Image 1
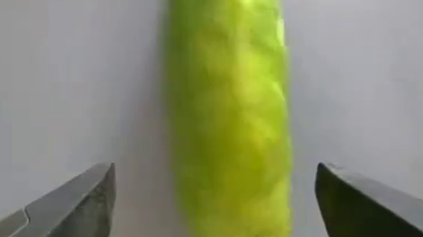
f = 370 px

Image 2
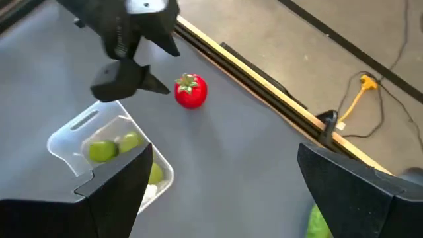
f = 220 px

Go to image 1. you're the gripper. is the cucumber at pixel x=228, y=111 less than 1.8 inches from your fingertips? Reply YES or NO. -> YES
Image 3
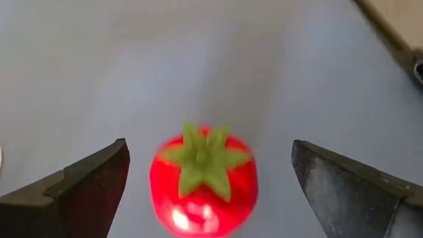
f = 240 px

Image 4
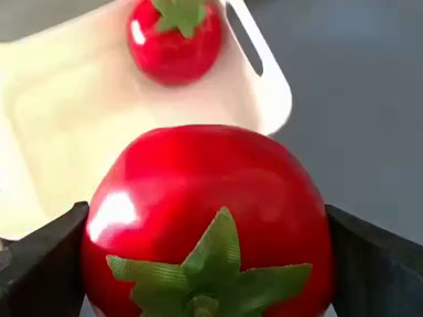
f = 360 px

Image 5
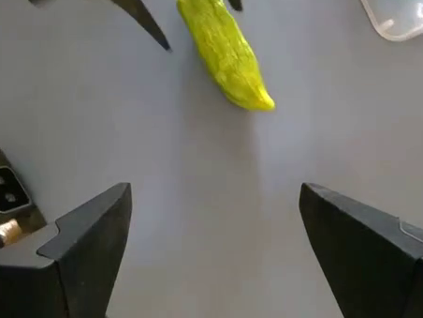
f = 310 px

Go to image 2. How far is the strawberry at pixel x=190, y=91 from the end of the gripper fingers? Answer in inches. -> 12.7 inches
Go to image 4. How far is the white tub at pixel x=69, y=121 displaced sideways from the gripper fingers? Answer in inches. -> 3.7 inches left
